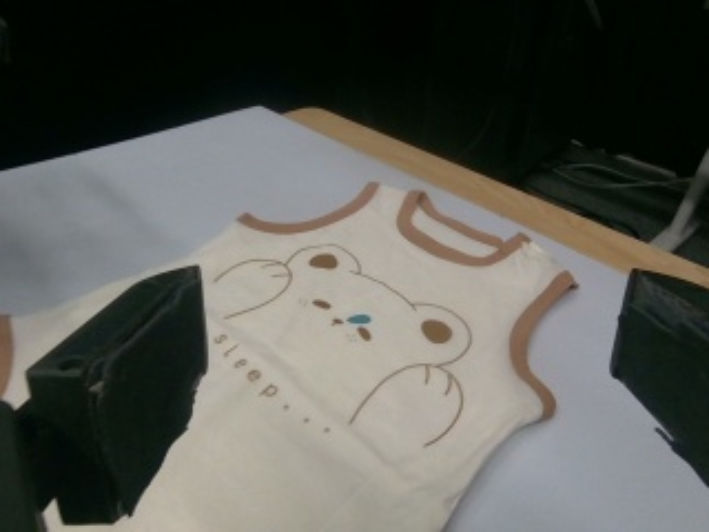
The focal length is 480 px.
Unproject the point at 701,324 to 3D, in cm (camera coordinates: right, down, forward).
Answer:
(5.2, 0.9, 7.1)

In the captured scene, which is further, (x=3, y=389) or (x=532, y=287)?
(x=532, y=287)

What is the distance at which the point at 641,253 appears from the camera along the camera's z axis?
0.447 meters

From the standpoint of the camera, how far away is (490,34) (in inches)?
56.93

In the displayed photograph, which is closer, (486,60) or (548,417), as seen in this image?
(548,417)

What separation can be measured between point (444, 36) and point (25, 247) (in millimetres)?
1414

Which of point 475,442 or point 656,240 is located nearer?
point 475,442

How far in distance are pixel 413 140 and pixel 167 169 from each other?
1.347 metres

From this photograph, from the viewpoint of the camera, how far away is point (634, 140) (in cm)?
196.5

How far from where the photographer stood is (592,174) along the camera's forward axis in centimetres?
198.3

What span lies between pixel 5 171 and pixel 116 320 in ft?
1.809

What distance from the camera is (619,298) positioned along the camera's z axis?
1.185 ft

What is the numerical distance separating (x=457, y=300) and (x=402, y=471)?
0.145 meters

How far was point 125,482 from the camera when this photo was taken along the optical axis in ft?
0.214

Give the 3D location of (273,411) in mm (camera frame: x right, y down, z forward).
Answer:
(-46, 82, 272)

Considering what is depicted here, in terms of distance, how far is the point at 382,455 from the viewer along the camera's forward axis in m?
0.251

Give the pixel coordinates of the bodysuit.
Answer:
(357,366)

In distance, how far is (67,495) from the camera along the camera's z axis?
0.210 ft
